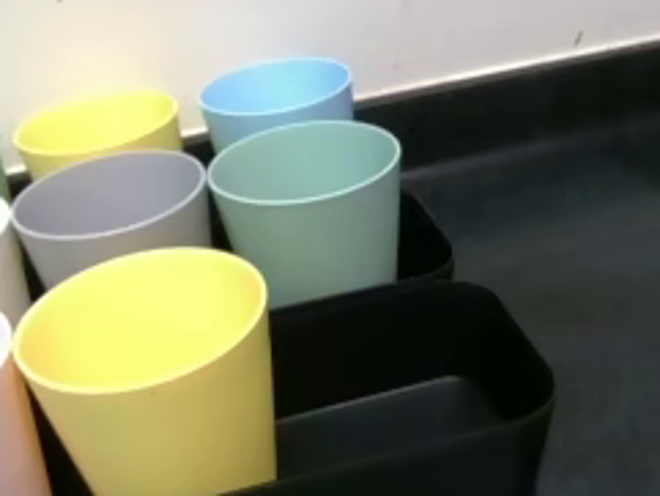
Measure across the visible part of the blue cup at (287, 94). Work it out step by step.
Physical size ≈ 7.4 cm
Endpoints: (202, 115), (352, 80)
Apparent size = √((352 - 202)² + (115 - 80)²) = 154 px
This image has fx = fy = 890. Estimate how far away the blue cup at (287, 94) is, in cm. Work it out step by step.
Depth = focal length · physical size / apparent size = 890 · 7.4 / 154 = 42.8 cm
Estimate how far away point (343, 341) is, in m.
0.34
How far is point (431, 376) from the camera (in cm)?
35.2
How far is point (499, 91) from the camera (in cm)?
50.2
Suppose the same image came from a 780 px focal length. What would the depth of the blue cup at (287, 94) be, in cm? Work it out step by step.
Depth = focal length · physical size / apparent size = 780 · 7.4 / 154 = 37.5 cm
